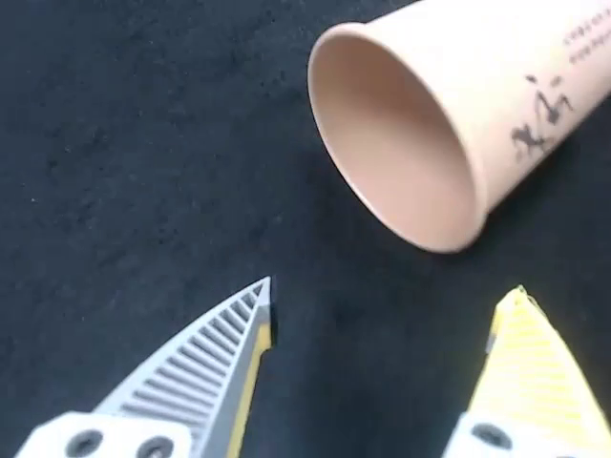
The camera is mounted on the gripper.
pixel (x=577, y=52) compared to pixel (x=177, y=26), nearer - pixel (x=577, y=52)
Euclidean pixel (x=517, y=191)–pixel (x=346, y=141) - 0.071 metres
sensor-to-pixel (x=517, y=191) distance - 0.171 metres
pixel (x=373, y=385) depth value - 0.157 metres
est. distance pixel (x=373, y=385) to pixel (x=490, y=283) - 0.058 metres
direct distance pixel (x=102, y=89)–pixel (x=577, y=52) - 0.170 metres
depth at pixel (x=346, y=141) - 0.162 metres
pixel (x=490, y=283) distance to camera - 0.164 metres
